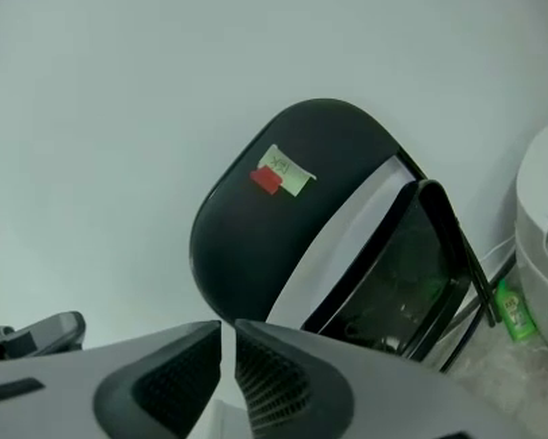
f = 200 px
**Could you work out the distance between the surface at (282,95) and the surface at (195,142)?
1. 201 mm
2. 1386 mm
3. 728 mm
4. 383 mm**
1.

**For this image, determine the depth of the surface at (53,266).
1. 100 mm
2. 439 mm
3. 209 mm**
2.

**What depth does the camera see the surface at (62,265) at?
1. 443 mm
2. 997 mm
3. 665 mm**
1.

